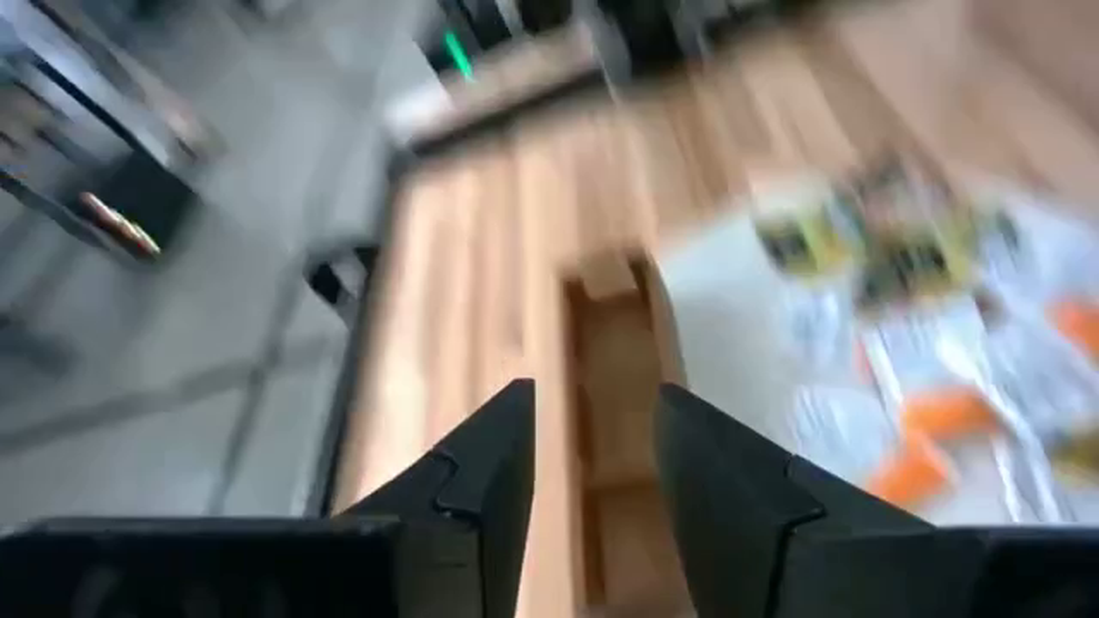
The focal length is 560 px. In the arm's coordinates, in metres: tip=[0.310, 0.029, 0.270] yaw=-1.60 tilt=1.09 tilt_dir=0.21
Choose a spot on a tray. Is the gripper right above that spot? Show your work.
Tray: pixel (605, 282)
Spot straight below the gripper: below the picture
Gap right in the picture ≈ -0.069 m
Gap up in the picture ≈ 0.246 m
Picture right, in the arm's axes = (cos(yaw), sin(yaw)) = (cos(-1.60), sin(-1.60)) = (-0.029, -1.000)
Picture up, in the arm's axes = (-sin(yaw), cos(yaw)) = (1.000, -0.029)
Move = gap right × picture right + gap up × picture up = -0.069 × (-0.029, -1.000) + 0.246 × (1.000, -0.029) = (0.248, 0.062) m
New position = tip + move = (0.310, 0.029) + (0.248, 0.062) = (0.558, 0.091) m
Length of the move = √(0.248² + 0.062²) = 0.256 m
Lined up (within 0.02 m)? 0.256 ≥ 0.02, so no
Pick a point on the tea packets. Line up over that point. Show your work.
Tea packets: pixel (909, 327)
Spot straight below the gripper: below the picture
Gap right in the picture ≈ 0.120 m
Gap up in the picture ≈ 0.164 m
Picture right, in the arm's axes = (cos(yaw), sin(yaw)) = (cos(-1.60), sin(-1.60)) = (-0.029, -1.000)
Picture up, in the arm's axes = (-sin(yaw), cos(yaw)) = (1.000, -0.029)
Move = gap right × picture right + gap up × picture up = 0.120 × (-0.029, -1.000) + 0.164 × (1.000, -0.029) = (0.161, -0.125) m
New position = tip + move = (0.310, 0.029) + (0.161, -0.125) = (0.471, -0.096) m
Length of the move = √(0.161² + (-0.125)²) = 0.204 m
Lined up before the move (within 0.02 m)? 0.204 ≥ 0.02, so no
